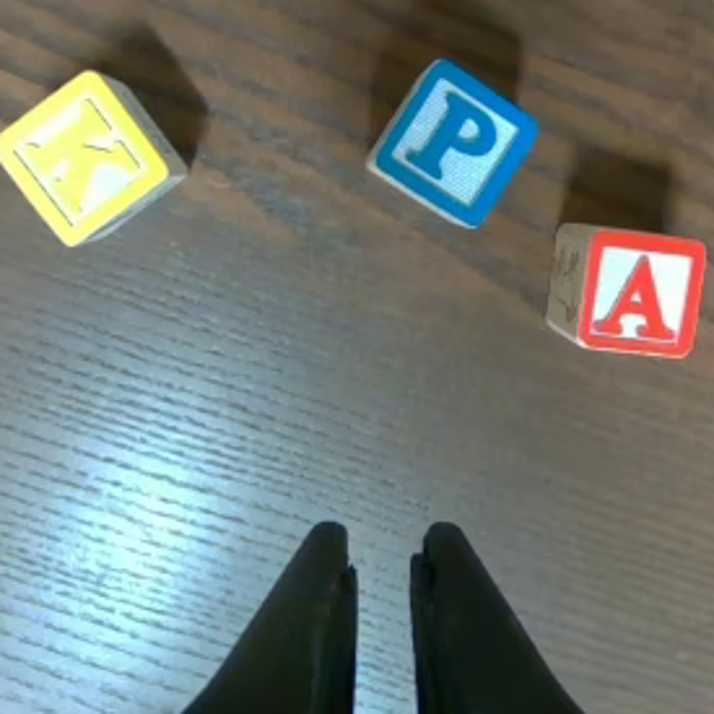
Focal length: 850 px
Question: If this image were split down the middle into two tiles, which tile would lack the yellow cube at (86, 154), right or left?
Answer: Right

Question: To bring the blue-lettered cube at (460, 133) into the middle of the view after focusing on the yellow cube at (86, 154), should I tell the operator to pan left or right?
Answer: Right

